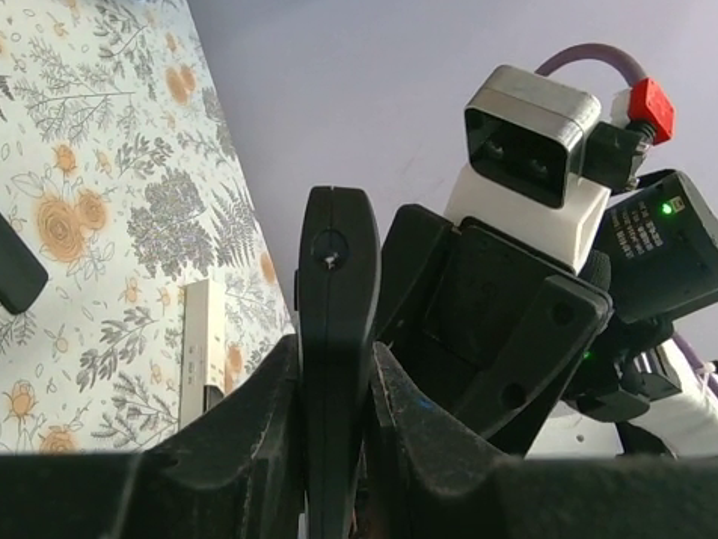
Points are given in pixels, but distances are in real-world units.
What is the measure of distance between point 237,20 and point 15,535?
79.3cm

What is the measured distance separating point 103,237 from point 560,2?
56.9 centimetres

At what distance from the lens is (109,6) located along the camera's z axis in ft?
1.682

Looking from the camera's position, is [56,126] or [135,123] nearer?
[56,126]

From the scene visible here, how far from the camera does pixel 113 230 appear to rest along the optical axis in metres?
0.435

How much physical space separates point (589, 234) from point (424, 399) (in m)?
0.144

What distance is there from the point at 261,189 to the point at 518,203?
600mm

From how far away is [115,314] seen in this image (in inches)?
16.18

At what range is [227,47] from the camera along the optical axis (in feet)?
2.462

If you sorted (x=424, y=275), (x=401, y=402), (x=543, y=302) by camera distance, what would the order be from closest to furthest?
(x=401, y=402)
(x=543, y=302)
(x=424, y=275)

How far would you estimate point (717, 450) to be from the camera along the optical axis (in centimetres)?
47.6

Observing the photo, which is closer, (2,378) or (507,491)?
(507,491)

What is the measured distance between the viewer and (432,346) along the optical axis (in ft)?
0.777

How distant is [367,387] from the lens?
0.104 m

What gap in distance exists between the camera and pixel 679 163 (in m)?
0.705

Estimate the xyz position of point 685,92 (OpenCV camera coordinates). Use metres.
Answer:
(0.375, -0.202, 0.688)

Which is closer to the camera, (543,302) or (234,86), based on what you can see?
(543,302)

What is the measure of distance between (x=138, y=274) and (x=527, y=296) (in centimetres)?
33.0

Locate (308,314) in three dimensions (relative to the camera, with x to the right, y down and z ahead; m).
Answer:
(-0.008, 0.007, 0.092)

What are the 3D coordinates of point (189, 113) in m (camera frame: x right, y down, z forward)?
(-0.179, -0.163, 0.619)

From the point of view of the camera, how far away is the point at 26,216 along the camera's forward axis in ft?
1.147

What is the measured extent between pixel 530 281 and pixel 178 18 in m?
0.586

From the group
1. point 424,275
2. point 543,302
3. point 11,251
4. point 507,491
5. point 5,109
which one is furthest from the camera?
point 5,109
